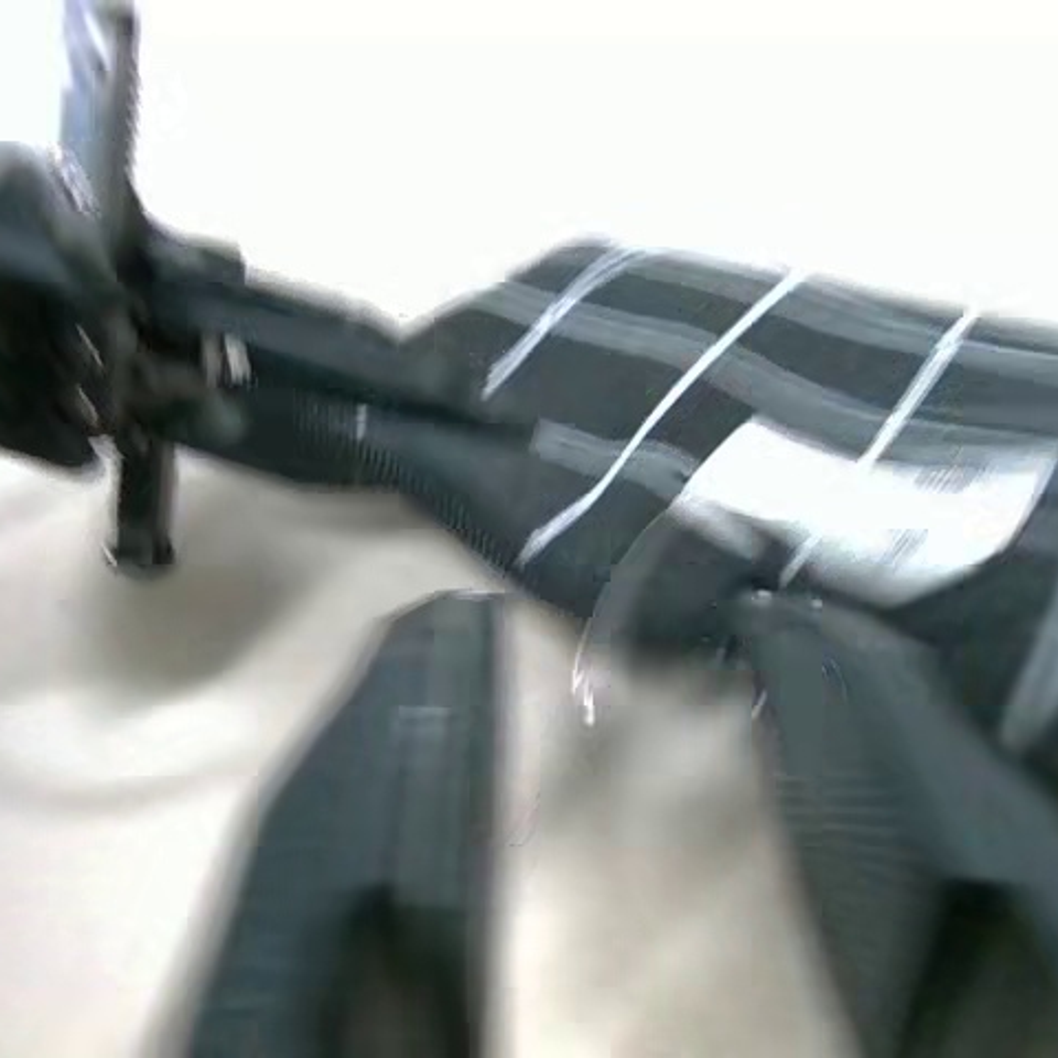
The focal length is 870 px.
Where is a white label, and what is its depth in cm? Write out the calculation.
Location: (889, 530)
Endpoints: (677, 502), (1020, 528)
Size in pixels = sqrt((1020 - 677)^2 + (528 - 502)^2) = 344 px
Real size: about 5.4 cm
Distance = focal length * real size / size in pixels = 870 * 5.4 / 344 = 13.7 cm
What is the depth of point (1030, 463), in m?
0.128
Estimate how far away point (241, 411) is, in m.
0.172
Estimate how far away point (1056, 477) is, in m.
0.125
